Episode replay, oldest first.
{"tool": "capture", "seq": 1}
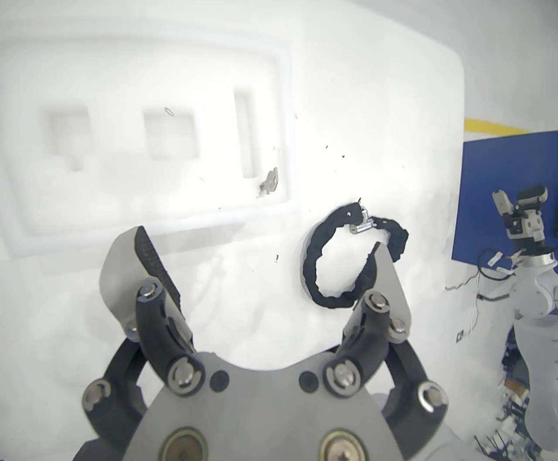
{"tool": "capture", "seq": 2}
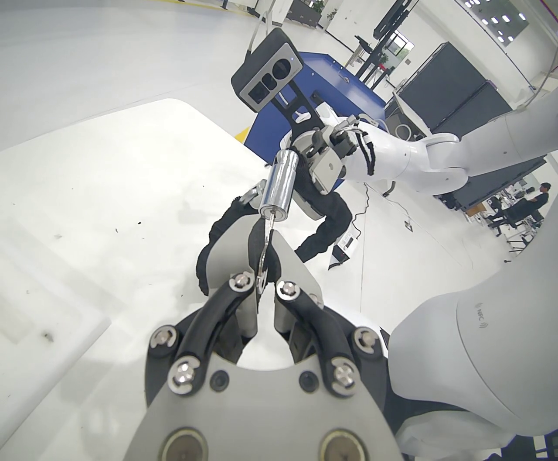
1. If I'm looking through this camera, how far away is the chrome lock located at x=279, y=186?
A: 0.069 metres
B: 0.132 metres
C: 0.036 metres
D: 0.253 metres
B
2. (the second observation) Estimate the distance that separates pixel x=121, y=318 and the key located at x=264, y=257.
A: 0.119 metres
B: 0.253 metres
B
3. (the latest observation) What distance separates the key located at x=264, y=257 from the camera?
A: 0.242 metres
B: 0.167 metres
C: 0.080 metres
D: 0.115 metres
D
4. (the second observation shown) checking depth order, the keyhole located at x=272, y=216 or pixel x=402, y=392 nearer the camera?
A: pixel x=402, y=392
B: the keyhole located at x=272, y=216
B
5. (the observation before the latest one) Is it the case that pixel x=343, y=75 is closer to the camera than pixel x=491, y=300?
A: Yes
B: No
A
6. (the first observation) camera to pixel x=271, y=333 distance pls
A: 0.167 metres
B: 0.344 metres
B
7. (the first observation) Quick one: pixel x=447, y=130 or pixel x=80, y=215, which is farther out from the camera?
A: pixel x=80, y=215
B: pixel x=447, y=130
B
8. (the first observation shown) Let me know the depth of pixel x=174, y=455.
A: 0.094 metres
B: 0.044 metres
B
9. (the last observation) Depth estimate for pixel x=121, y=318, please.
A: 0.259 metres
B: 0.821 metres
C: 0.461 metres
A
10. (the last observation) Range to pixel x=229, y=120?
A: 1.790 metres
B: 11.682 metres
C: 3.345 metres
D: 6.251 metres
A
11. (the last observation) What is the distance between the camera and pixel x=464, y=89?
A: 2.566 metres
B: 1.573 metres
A
